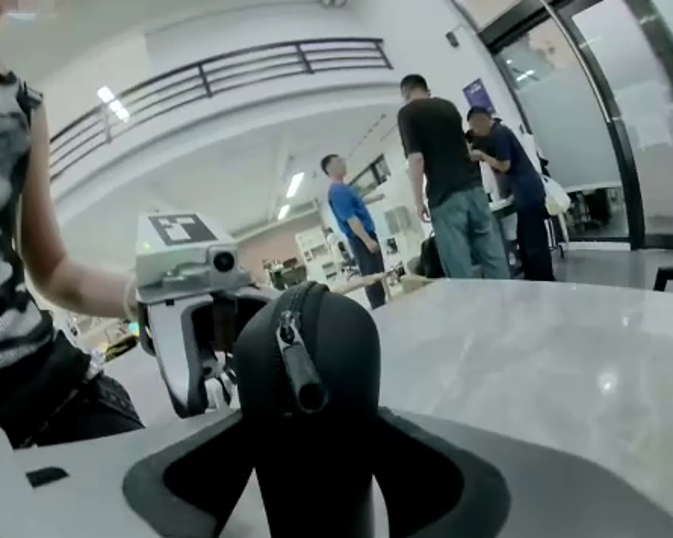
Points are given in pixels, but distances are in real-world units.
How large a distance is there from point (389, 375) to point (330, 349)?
288 mm

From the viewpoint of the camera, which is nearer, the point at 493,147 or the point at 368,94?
the point at 493,147

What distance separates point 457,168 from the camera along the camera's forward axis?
1.157 metres

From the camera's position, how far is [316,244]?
565.4 centimetres

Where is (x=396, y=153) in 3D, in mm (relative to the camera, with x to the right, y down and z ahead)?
(1034, -1967, 3702)

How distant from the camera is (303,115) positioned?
221.5 cm

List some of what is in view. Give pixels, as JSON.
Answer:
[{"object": "black glasses case", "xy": [316, 466]}]

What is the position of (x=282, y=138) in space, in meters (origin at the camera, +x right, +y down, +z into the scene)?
(-0.684, -1.744, 2.801)

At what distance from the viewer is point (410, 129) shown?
1.159m

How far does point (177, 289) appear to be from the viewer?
0.150m

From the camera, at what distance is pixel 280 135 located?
2597mm

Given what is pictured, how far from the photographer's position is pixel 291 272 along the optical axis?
4.260 m

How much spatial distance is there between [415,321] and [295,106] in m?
2.601

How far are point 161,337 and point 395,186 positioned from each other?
380.4 cm

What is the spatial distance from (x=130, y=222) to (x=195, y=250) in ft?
13.578

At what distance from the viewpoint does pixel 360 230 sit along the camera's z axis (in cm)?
187.8

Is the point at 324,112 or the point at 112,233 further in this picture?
the point at 112,233

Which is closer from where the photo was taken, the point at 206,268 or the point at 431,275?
the point at 206,268
